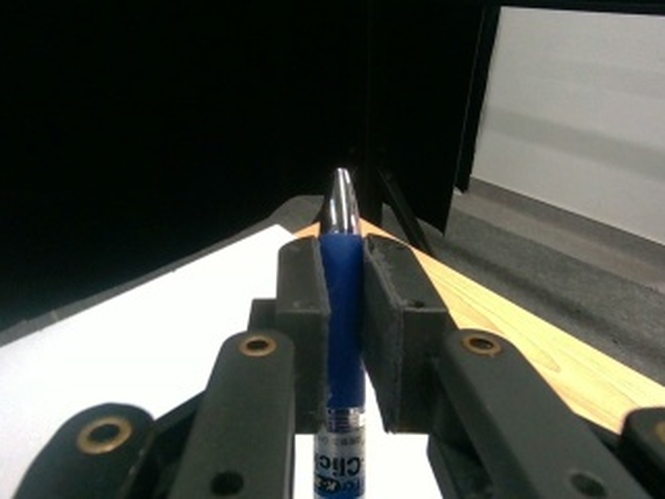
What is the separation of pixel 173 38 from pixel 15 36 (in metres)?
0.261

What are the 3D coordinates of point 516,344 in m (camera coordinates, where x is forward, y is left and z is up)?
(0.378, -0.148, -0.077)

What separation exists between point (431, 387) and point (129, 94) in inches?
30.35

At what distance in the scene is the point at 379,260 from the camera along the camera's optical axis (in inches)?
3.55

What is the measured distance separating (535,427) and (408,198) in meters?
1.424

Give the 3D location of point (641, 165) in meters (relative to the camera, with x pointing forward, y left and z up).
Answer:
(1.380, -0.899, 0.247)

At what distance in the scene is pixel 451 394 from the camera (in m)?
0.068

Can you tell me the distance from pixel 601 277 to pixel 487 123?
0.656m

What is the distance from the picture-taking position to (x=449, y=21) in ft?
3.651

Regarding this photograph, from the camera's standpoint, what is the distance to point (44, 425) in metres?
0.294

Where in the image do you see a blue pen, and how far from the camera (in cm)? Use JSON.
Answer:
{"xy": [341, 302], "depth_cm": 9.5}

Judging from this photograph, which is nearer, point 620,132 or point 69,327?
point 69,327

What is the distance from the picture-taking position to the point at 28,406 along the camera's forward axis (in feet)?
1.002

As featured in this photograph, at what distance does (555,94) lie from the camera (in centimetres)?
147.1

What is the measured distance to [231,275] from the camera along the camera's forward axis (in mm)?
424

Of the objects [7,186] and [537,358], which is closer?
[537,358]

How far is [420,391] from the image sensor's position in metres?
0.078

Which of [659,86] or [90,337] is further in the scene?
[659,86]
